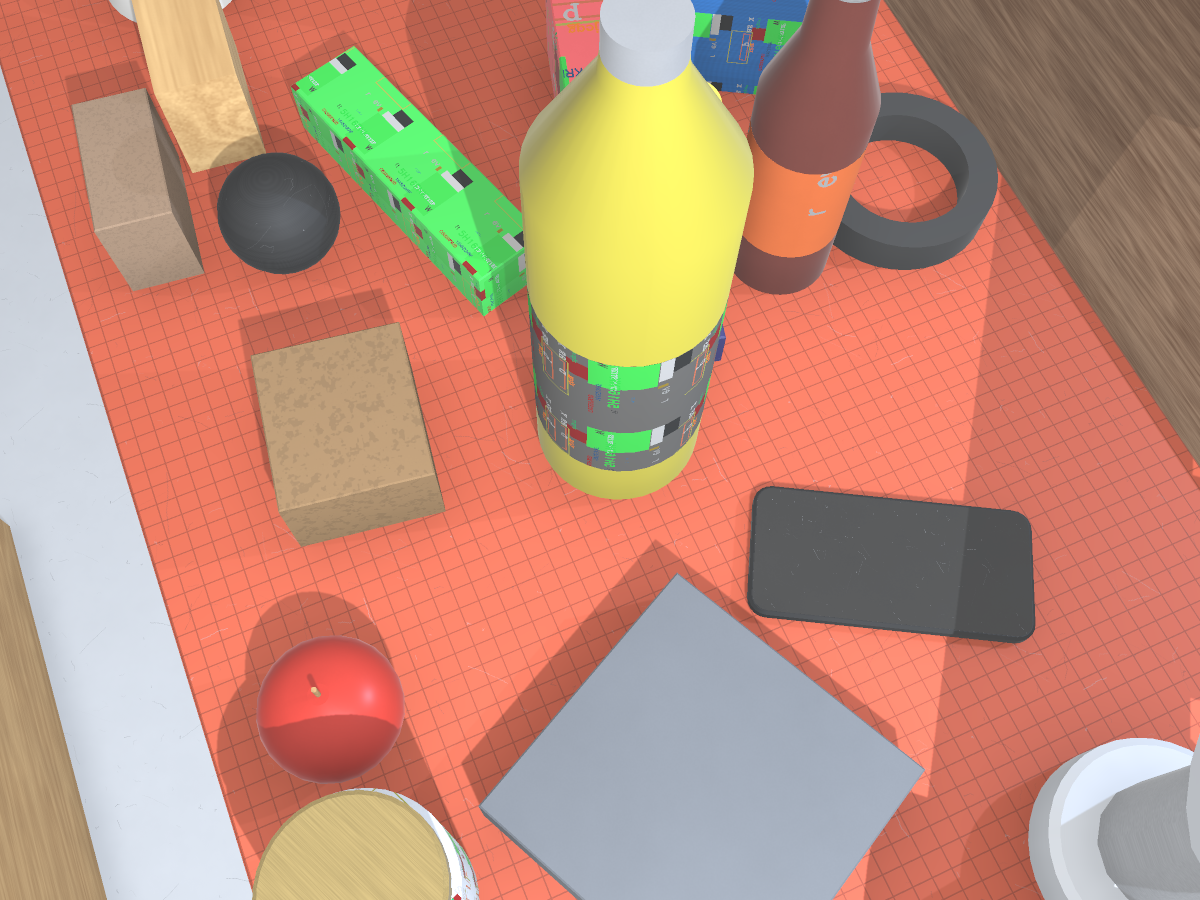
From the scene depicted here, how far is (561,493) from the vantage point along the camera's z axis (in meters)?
0.650

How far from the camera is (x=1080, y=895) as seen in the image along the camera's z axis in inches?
21.29

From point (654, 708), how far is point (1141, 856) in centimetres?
21.6

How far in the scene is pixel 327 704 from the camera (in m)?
0.541

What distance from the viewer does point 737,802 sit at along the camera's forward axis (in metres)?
0.550

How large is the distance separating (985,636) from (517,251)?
1.046 feet

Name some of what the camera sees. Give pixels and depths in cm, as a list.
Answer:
- phone [891, 564]: 62.9 cm
- bottle [630, 251]: 43.1 cm

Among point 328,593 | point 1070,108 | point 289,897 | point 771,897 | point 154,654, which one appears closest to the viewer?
point 289,897

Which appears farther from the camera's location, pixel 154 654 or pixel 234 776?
pixel 154 654

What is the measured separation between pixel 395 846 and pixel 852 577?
0.277 meters

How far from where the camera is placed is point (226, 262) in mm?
703

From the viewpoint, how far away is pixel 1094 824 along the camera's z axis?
1.814ft

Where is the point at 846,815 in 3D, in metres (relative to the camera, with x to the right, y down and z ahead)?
(0.111, 0.165, 0.548)

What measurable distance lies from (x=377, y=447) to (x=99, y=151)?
0.769 ft

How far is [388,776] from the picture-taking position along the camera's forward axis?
0.590 m

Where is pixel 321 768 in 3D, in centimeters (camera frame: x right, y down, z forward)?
(-12.5, 14.3, 54.5)

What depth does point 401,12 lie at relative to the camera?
779mm

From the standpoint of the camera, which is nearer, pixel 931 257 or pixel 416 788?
pixel 416 788
